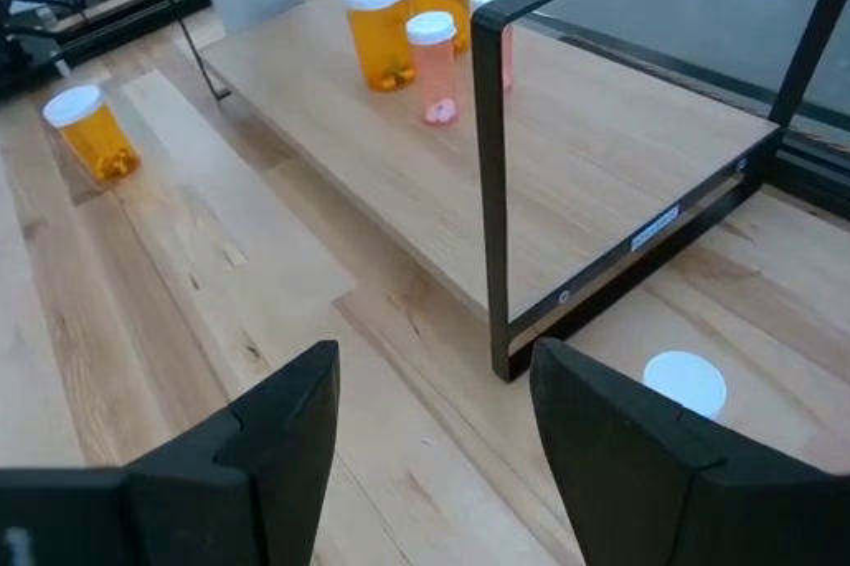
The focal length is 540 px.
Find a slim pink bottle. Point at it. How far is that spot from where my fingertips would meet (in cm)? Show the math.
Where the fingertips would meet: at (440, 362), depth: about 10.9 cm
Slim pink bottle: at (431, 27), depth: about 29.9 cm
Forward = object depth - fingertip depth = 29.9 - 10.9 = 19.0 cm
Right of the fingertips: about 1.3 cm
Down from the fingertips: about -15.5 cm
Straight-line distance = sqrt(forward^2 + right^2 + down^2) = sqrt(19.0^2 + 1.3^2 + (-15.5)^2) = 24.6 cm
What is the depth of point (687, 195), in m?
0.268
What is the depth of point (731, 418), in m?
0.234
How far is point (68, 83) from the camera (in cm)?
60.6
